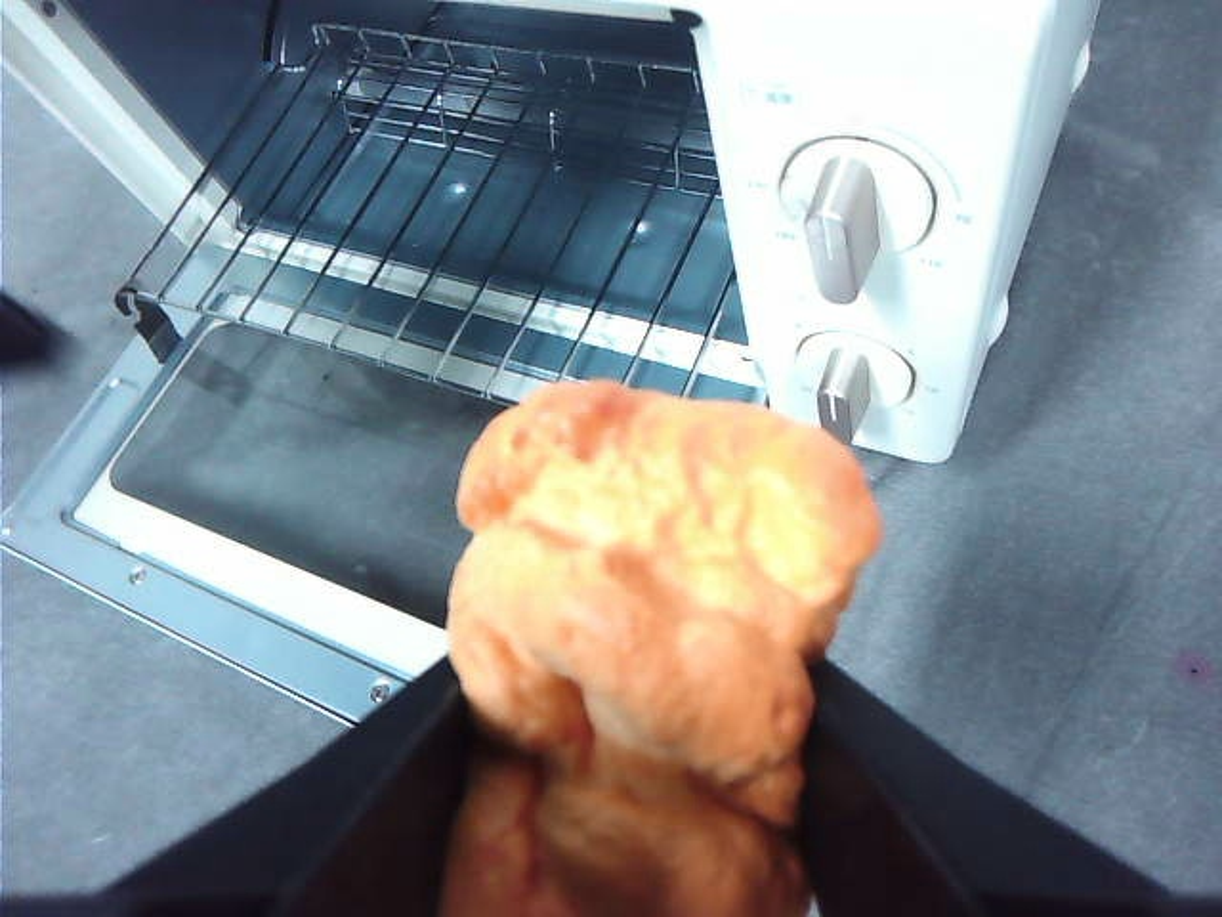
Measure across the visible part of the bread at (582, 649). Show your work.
Actual size ≈ 4.3 cm
Opposite edges: (451, 648), (821, 653)
Size in the image = √((821 − 451)² + (653 − 648)²) = 370 px
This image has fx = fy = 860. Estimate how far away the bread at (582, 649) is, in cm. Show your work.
Distance = focal length × actual size ÷ size in the image = 860 × 4.3 ÷ 370 = 10.0 cm
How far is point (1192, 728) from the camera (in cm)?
27.1
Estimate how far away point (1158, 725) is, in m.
0.274
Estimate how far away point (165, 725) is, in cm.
35.4
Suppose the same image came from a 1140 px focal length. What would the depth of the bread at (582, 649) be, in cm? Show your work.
Distance = focal length × actual size ÷ size in the image = 1140 × 4.3 ÷ 370 = 13.2 cm
